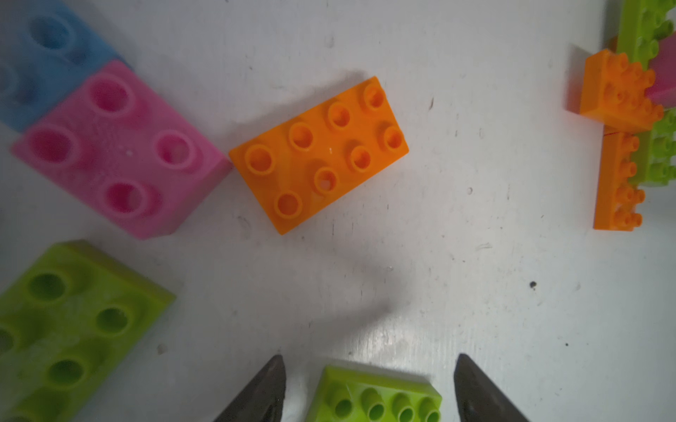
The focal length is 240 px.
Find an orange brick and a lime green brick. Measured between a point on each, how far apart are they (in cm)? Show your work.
Orange brick: pixel (322, 153), depth ~ 8.8 cm
Lime green brick: pixel (78, 309), depth ~ 6.7 cm
Offset across the image ~ 8.1 cm
Depth offset = 8.8 - 6.7 = 2.1 cm
Straight-line distance = sqrt(offset across the image**2 + depth offset**2) = sqrt(8.1**2 + 2.1**2) = 8.4 cm
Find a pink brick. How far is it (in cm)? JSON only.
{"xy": [113, 145], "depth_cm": 6.2}
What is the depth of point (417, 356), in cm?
12.2
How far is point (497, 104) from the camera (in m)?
0.128
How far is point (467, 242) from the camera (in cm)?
12.8
